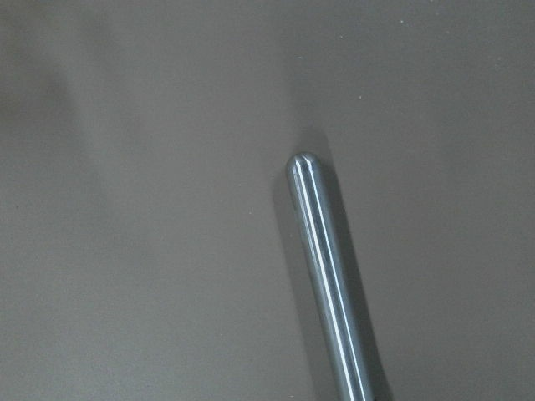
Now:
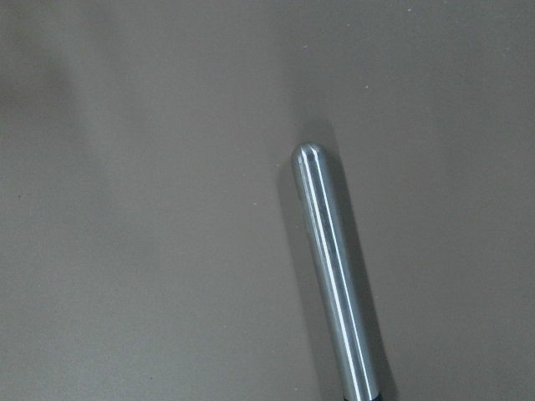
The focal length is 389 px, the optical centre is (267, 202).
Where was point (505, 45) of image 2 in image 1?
[497, 55]
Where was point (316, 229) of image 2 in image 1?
[310, 238]
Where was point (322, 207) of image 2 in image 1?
[316, 217]
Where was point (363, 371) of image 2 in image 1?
[357, 378]
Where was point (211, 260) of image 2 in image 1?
[206, 268]
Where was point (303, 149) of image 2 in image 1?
[297, 160]
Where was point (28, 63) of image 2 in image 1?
[26, 76]
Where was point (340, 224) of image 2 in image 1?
[334, 232]
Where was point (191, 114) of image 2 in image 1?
[186, 125]
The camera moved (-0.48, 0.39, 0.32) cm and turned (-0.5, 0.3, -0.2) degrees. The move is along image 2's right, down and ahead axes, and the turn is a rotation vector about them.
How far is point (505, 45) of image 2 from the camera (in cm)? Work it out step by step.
Match in image 1: (497, 55)
Lens distortion: small
With the camera's turn undone = (497, 55) rotated by (0.5, -0.3, 0.2) degrees = (496, 52)
Disparity in x = 496 - 505 = -9 px, too small to triangulate
Estimated depth ≈ 26.5 cm
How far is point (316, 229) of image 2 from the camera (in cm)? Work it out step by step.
Match in image 1: (310, 238)
Lens distortion: small
With the camera's turn undone = (310, 238) rotated by (0.5, -0.3, 0.2) degrees = (308, 235)
Disparity in x = 308 - 316 = -8 px, too small to triangulate
Estimated depth ≈ 25.2 cm
